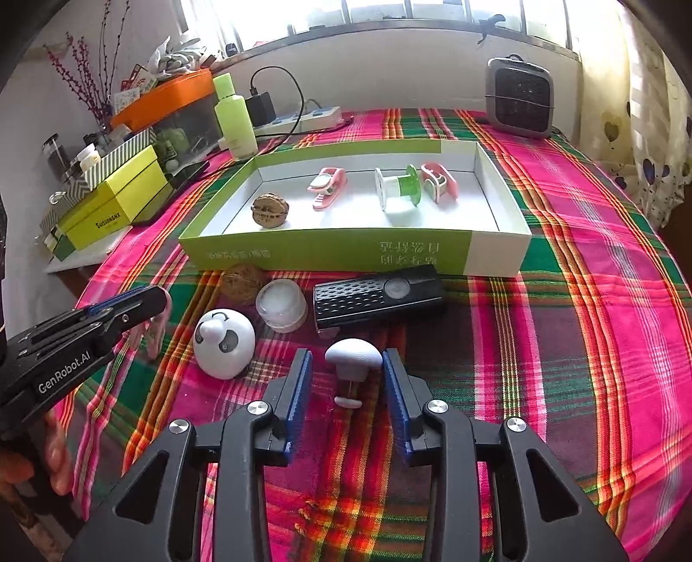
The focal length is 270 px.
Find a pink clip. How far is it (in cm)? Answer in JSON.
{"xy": [328, 185], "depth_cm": 21.5}
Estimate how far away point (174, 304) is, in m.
0.19
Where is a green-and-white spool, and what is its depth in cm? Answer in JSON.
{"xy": [398, 187], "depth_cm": 19.1}
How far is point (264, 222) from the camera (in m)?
0.21
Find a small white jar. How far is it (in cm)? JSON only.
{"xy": [281, 305], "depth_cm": 14.2}
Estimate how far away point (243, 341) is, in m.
0.13
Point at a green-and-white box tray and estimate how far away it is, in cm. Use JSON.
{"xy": [329, 251], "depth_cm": 15.8}
